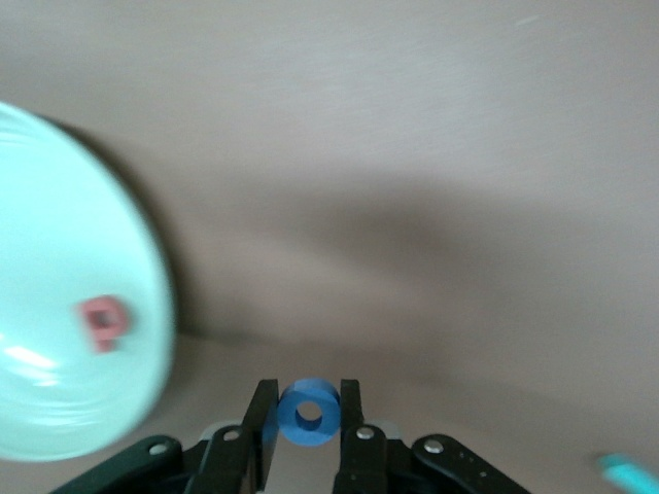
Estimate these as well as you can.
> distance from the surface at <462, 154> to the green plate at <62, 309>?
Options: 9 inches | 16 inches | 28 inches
9 inches
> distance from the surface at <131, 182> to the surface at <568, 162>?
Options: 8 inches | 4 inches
8 inches
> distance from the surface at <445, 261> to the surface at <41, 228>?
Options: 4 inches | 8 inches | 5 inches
8 inches
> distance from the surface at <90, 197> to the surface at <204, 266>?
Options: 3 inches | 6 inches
3 inches
